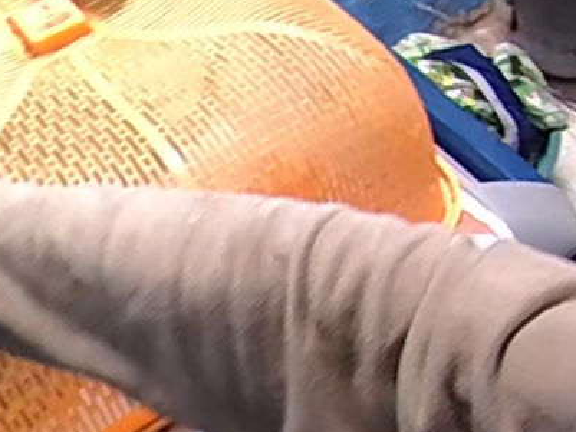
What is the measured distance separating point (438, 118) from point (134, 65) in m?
0.221

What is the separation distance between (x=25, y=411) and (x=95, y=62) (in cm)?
19.8

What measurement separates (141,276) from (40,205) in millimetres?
52

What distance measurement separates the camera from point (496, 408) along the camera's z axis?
0.878 ft

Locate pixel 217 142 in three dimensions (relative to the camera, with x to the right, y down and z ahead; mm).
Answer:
(-35, -36, 418)

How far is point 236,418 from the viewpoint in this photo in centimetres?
34.3

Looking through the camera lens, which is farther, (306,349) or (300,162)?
(300,162)

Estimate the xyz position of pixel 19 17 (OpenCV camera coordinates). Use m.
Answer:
(-0.164, -0.121, 0.510)

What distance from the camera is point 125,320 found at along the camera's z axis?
32.8 cm

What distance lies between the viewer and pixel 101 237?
1.058ft

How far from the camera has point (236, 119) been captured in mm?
424

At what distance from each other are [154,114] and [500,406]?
24.1 centimetres

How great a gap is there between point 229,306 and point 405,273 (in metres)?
0.064

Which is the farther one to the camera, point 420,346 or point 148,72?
point 148,72

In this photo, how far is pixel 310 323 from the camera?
1.002 ft

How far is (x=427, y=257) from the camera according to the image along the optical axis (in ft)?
0.976

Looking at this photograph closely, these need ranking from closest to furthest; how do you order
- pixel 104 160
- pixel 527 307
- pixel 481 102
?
pixel 527 307, pixel 104 160, pixel 481 102

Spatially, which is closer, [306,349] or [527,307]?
[527,307]

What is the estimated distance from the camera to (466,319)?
273 mm

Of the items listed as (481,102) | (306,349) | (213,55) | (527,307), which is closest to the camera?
(527,307)

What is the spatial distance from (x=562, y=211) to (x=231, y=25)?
228mm

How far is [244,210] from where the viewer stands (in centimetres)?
31.6

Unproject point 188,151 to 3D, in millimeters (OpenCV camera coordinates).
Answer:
(-49, -32, 416)
